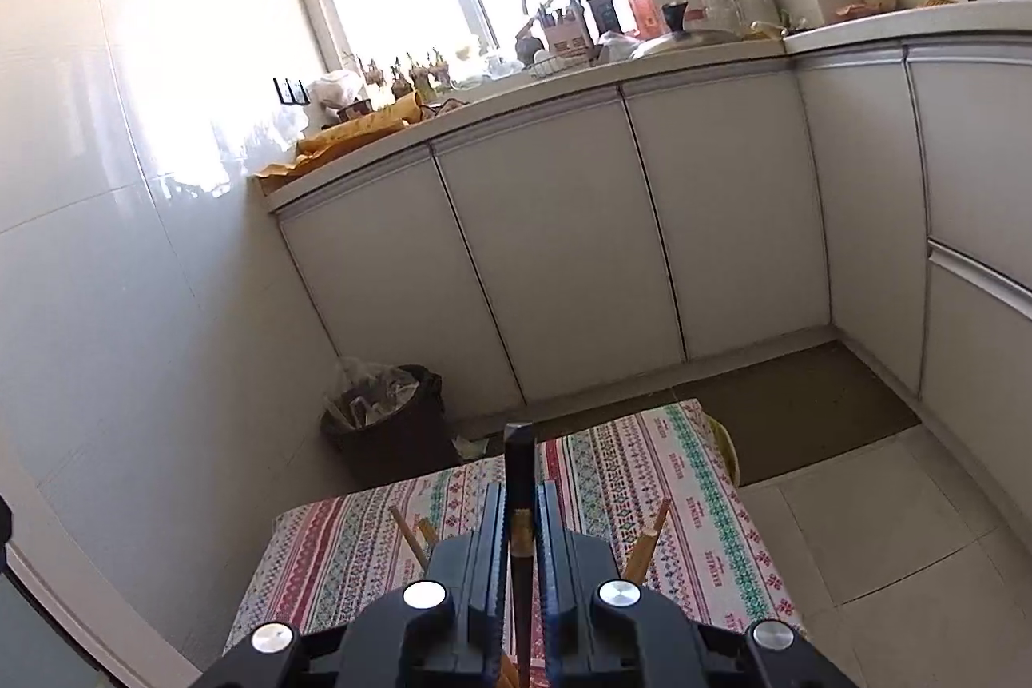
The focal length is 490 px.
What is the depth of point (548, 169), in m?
0.947
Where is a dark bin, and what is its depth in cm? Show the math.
Location: (410, 443)
Opposite edges: (327, 441), (444, 412)
Size in pixels = sqrt((444 - 327)^2 + (441 - 412)^2) = 121 px
Physical size: about 26.2 cm
Distance from the camera = focal length * physical size / size in pixels = 490 * 26.2 / 121 = 106.1 cm
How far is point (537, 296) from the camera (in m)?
1.080
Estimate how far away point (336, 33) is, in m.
1.348
